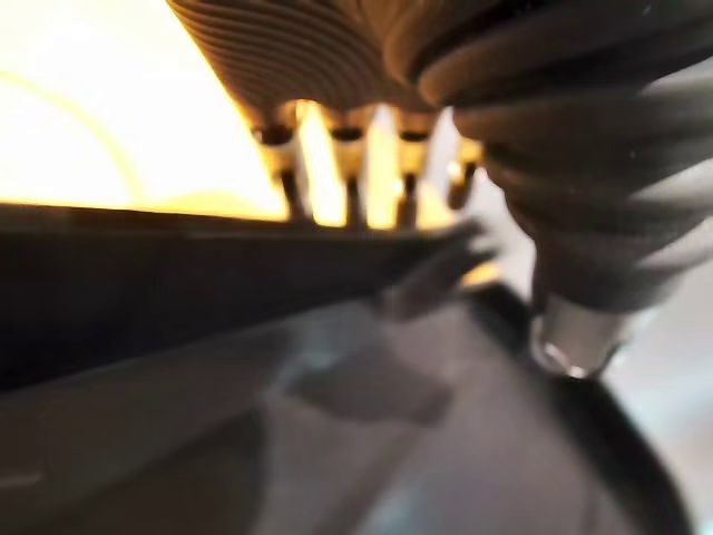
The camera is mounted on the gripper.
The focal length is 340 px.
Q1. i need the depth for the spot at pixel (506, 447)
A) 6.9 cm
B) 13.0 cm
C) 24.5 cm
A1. B

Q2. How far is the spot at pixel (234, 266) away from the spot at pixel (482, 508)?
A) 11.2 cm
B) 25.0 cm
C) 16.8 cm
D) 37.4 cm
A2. A

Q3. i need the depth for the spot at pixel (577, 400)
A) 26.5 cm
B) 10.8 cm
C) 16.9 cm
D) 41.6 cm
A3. C

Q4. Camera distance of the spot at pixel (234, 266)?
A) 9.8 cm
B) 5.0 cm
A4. A

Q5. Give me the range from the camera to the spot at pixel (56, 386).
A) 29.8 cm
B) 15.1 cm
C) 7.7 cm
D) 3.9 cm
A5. C

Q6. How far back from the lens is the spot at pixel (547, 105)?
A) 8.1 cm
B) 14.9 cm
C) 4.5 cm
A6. C

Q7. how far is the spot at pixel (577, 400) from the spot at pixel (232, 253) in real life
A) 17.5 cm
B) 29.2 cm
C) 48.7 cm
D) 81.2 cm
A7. A

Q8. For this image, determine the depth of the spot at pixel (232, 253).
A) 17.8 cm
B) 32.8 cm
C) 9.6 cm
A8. C

